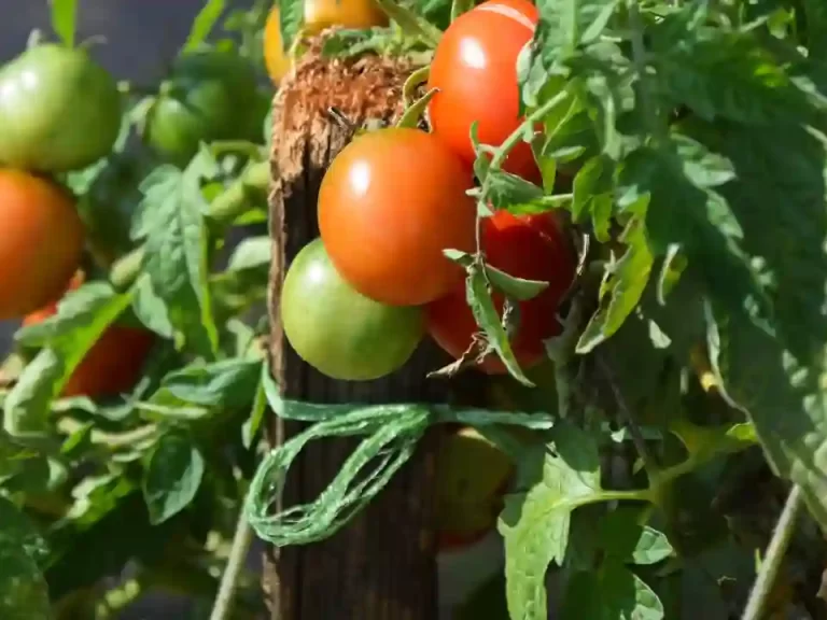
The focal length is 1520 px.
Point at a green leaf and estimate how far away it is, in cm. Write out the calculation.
Location: (181, 249)
Edges: (172, 167), (194, 350)
Size in pixels = sqrt((194 - 172)**2 + (350 - 167)**2) = 184 px
Physical size ~ 8.3 cm
Distance from the camera = focal length * physical size / size in pixels = 1520 * 8.3 / 184 = 68.6 cm
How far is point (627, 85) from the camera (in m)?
0.47
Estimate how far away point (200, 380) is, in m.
0.67
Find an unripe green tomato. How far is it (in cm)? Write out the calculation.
Location: (342, 322)
Edges: (283, 280), (404, 363)
Size in pixels = sqrt((404 - 283)**2 + (363 - 280)**2) = 147 px
Physical size ~ 5.5 cm
Distance from the camera = focal length * physical size / size in pixels = 1520 * 5.5 / 147 = 56.9 cm
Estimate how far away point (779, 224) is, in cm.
46.8
